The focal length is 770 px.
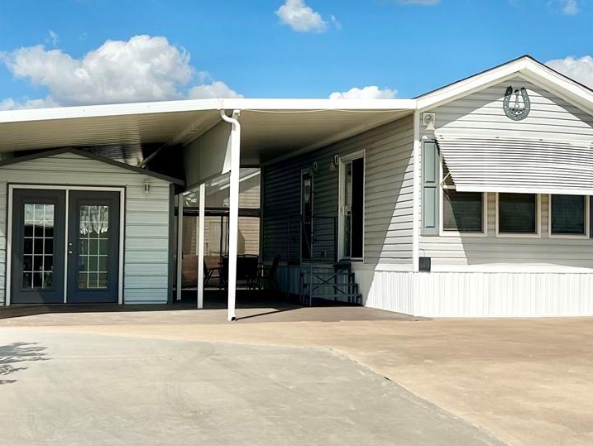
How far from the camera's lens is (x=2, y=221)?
495 inches

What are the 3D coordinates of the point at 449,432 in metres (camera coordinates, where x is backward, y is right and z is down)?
(-4.87, 0.97, 1.32)

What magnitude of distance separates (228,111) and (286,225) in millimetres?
6697

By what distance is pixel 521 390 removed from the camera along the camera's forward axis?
615 centimetres

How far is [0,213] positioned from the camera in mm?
12559

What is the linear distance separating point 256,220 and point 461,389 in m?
13.9

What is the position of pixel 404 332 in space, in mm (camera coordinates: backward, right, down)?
(-9721, 1355, 1376)

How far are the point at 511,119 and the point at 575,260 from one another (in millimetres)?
2477

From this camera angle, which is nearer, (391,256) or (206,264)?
(391,256)

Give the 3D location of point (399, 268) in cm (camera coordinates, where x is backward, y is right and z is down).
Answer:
(-1203, 160, 71)

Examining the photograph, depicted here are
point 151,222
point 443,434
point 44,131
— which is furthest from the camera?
point 151,222

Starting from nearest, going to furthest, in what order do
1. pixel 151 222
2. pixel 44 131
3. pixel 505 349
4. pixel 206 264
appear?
1. pixel 505 349
2. pixel 44 131
3. pixel 151 222
4. pixel 206 264

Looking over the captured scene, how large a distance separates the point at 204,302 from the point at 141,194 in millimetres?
2322

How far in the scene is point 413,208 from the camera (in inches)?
455

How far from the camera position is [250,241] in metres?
19.9

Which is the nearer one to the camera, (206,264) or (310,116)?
(310,116)

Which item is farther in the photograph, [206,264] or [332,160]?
[206,264]

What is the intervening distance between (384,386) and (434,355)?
1.74m

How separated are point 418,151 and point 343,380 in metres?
5.82

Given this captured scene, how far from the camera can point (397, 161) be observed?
12.2 m

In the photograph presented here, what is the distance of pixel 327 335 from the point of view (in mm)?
9204

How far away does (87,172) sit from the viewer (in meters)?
12.9

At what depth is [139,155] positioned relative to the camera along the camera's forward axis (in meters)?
16.4
